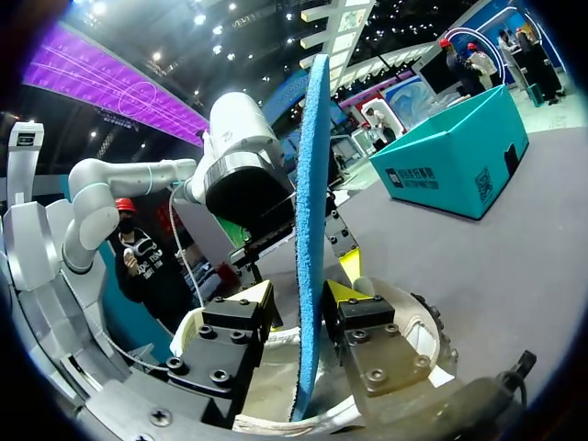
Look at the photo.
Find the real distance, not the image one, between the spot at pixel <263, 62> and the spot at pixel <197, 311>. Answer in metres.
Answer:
The distance separating the spot at pixel <263, 62> and the spot at pixel <197, 311> is roughly 7.9 m.
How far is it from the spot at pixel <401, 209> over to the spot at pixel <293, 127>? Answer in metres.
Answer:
The spot at pixel <401, 209> and the spot at pixel <293, 127> sit about 7.8 m from each other.
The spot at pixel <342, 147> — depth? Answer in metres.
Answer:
The depth of the spot at pixel <342, 147> is 7.7 m.
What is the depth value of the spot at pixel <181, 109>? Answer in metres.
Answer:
Along the camera's viewing axis, the spot at pixel <181, 109> is 5.3 m out.
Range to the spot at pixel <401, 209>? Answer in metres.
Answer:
The distance between the lens and the spot at pixel <401, 209> is 0.4 m.
